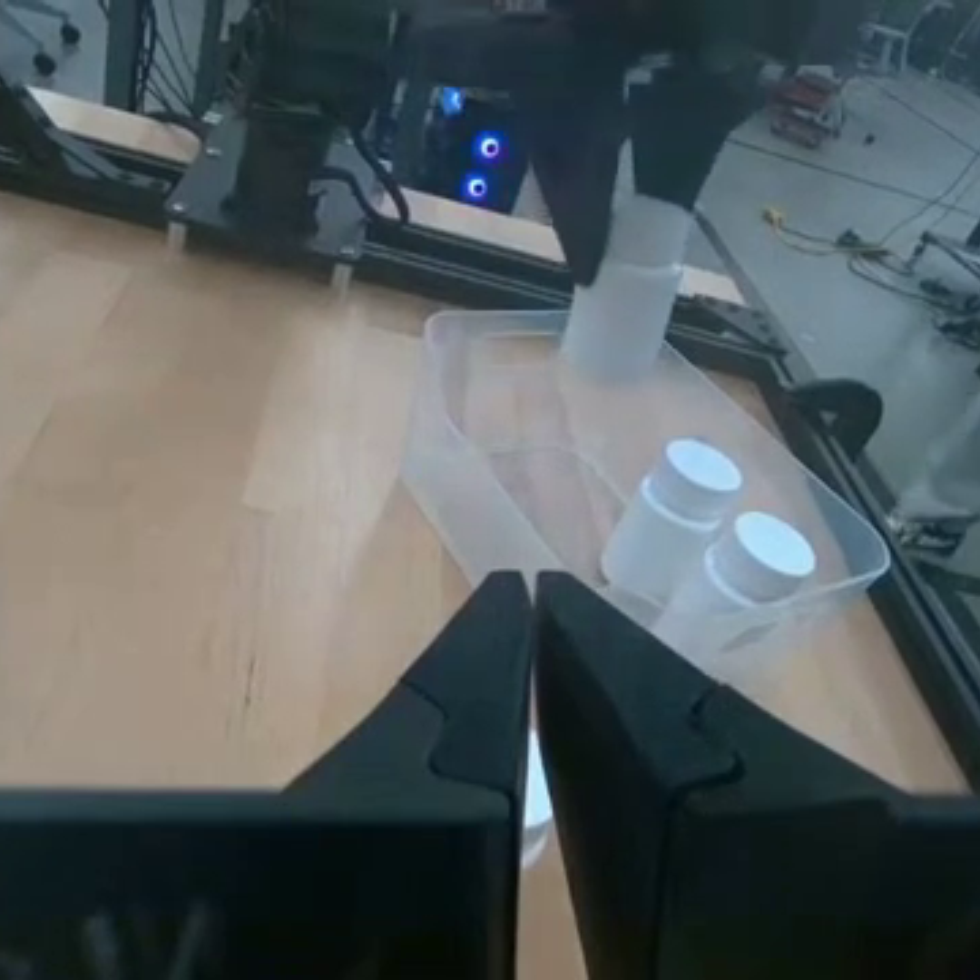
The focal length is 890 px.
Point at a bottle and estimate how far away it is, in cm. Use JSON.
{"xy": [681, 499], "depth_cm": 38.1}
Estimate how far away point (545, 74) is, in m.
0.284
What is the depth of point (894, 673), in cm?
42.9
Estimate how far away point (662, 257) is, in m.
0.358
